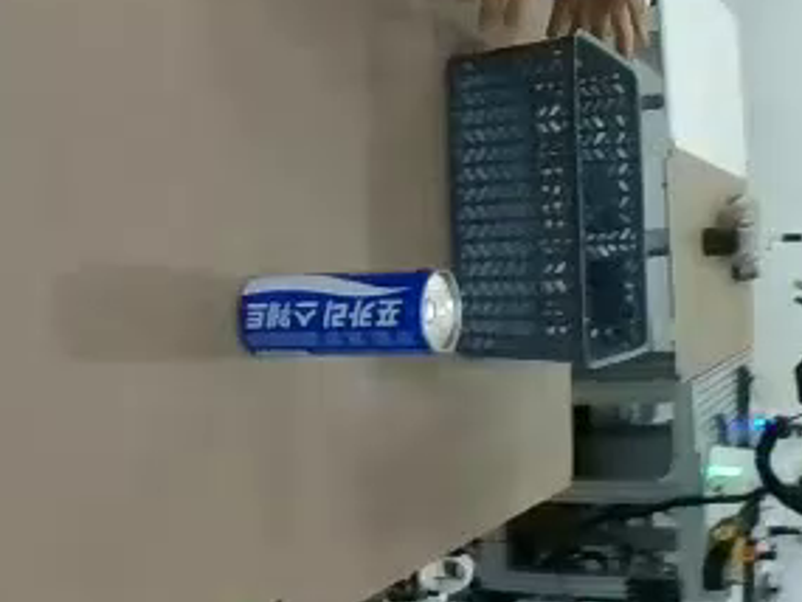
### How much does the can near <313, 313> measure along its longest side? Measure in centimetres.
around 14.1 centimeters

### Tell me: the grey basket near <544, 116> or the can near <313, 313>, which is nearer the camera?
the can

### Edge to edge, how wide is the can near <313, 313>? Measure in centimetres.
around 4.8 centimeters

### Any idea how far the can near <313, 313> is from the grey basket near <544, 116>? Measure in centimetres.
around 34.4 centimeters

